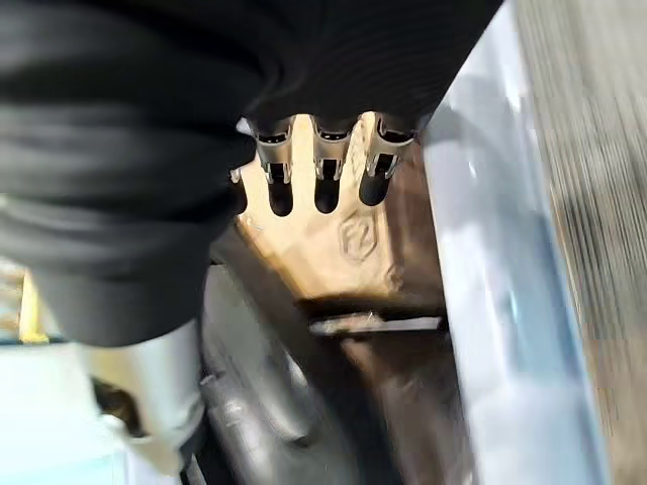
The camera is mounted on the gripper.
The surface at 521,312 and the surface at 433,252: which of them is farther from the lens?
the surface at 433,252
Is the distance from the camera to the surface at 122,332 smaller than the distance from the camera to the surface at 337,417? (yes/no)
yes
Find the distance between the surface at 407,455 and the camera. I need it in mm.
136 millimeters
Figure out whether the surface at 79,134 or the surface at 378,417 is nearer the camera.
the surface at 79,134
Report the point-to-point distance between the surface at 521,312 and the surface at 433,252. I need it in mm.
43 millimeters
In three-dimensional space, how far apart are the surface at 378,417 and the surface at 337,417 in mm?
19 millimeters
